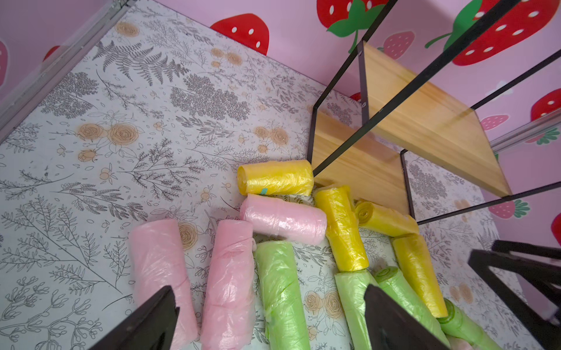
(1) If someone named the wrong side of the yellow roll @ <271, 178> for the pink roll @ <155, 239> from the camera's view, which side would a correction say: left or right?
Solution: left
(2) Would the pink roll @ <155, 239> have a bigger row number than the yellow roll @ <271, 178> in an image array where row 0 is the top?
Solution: yes
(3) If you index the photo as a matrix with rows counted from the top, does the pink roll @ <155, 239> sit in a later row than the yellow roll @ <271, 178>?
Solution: yes
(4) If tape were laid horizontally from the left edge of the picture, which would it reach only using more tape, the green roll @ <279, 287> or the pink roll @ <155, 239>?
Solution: the green roll
